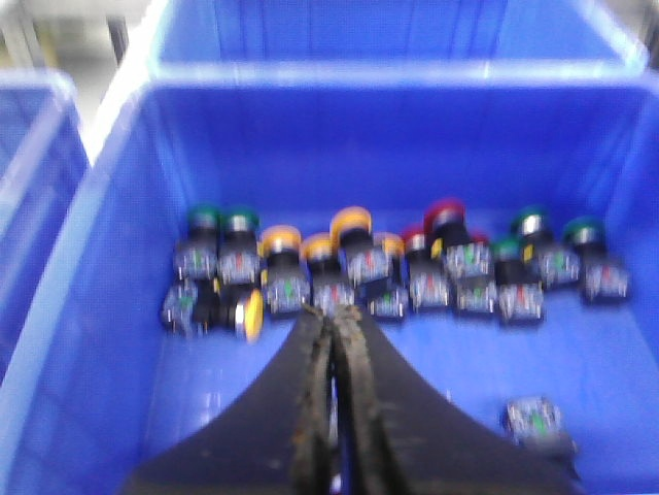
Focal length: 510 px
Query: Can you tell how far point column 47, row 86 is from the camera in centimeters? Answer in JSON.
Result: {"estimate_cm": 38.1}
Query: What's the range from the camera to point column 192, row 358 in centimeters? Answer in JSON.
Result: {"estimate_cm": 40.0}
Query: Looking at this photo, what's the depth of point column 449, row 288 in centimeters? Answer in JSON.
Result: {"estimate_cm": 43.0}
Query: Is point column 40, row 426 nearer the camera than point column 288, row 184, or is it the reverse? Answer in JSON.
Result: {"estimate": "point column 40, row 426"}
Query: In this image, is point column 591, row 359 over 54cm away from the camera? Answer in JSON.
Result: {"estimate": false}
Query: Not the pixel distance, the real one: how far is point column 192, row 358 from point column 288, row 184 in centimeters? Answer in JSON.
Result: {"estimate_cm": 17.3}
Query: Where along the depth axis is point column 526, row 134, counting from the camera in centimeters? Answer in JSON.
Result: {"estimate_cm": 44.2}
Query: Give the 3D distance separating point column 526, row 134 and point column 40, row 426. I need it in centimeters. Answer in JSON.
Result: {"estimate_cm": 40.4}
